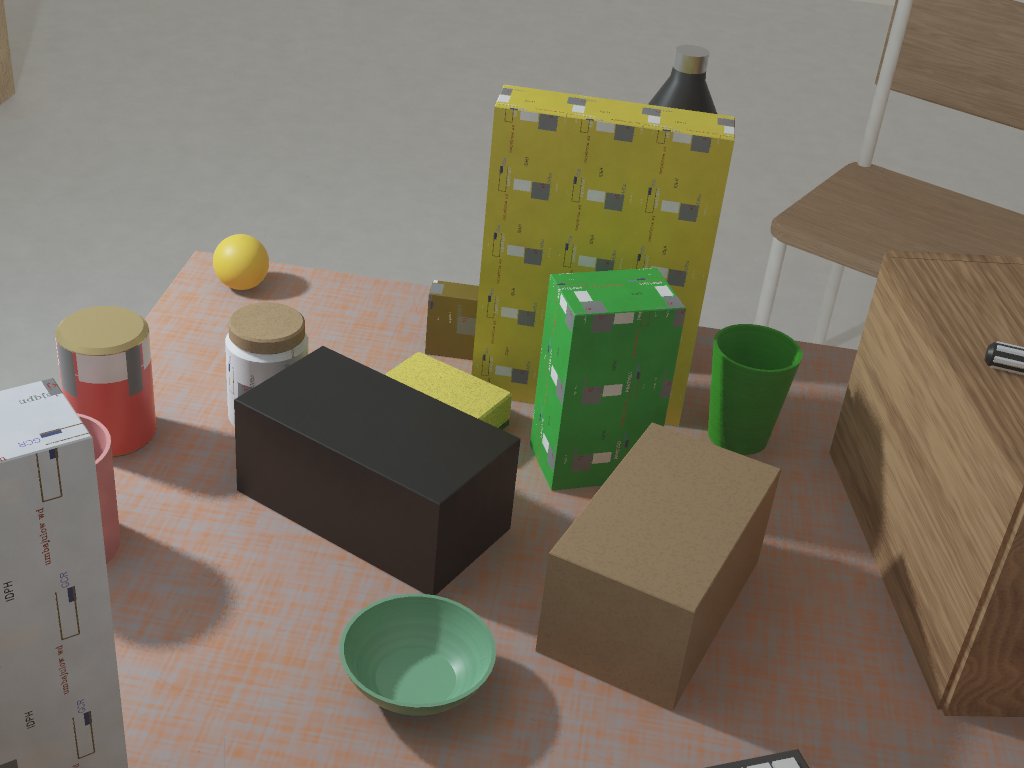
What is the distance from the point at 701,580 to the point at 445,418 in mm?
254

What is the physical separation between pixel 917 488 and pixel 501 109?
448 millimetres

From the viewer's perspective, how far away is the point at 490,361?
1.227m

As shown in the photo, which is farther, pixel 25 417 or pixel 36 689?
pixel 36 689

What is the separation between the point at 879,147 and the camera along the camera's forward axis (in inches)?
158.53

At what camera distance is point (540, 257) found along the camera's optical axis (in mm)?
1161

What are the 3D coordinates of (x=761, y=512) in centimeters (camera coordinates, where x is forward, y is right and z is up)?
(101.3, 19.0, -9.8)

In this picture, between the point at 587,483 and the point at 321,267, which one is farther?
the point at 321,267

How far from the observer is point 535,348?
1.213 meters

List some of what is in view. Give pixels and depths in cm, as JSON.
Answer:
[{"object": "box", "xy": [376, 467], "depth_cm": 99.4}]

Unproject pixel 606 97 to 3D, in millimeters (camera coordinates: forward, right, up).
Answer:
(4167, 296, 898)

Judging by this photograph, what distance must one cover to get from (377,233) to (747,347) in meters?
2.164

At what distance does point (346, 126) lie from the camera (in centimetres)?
380.4

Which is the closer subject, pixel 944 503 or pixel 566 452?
pixel 944 503

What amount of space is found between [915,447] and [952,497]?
77 millimetres

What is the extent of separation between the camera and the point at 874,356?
1.121 metres

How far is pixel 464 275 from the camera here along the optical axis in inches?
123.92

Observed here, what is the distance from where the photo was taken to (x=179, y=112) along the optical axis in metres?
3.782
